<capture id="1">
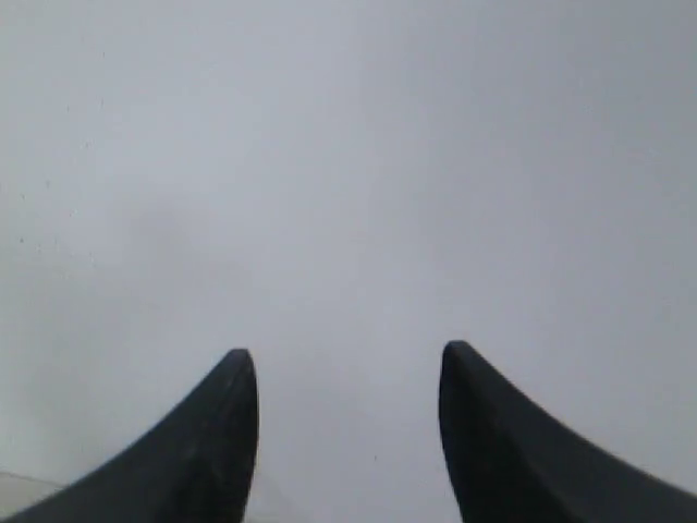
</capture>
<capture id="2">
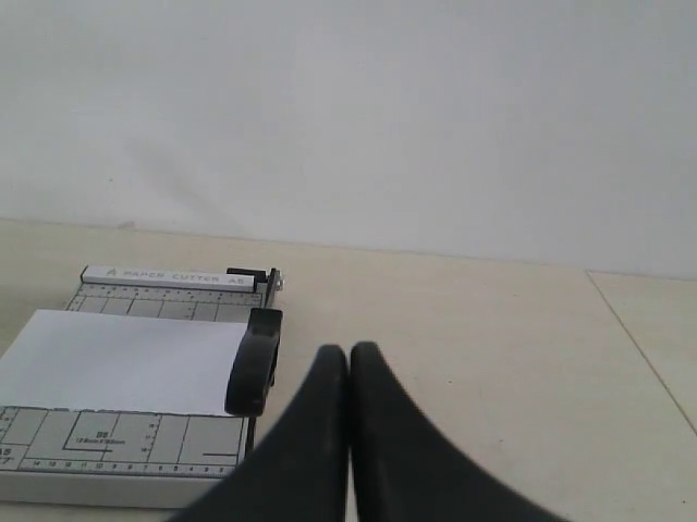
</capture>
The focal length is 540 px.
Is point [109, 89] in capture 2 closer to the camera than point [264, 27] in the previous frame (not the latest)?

No.

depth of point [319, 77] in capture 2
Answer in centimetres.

About 59.1 cm.

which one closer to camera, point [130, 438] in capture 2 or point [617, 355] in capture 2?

Point [130, 438] in capture 2.

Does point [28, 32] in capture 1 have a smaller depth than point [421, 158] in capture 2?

Yes.

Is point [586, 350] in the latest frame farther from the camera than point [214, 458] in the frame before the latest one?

Yes.

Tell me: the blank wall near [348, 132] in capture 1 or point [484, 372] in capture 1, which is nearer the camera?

Point [484, 372] in capture 1.

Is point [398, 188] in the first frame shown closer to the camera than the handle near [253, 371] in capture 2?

No.

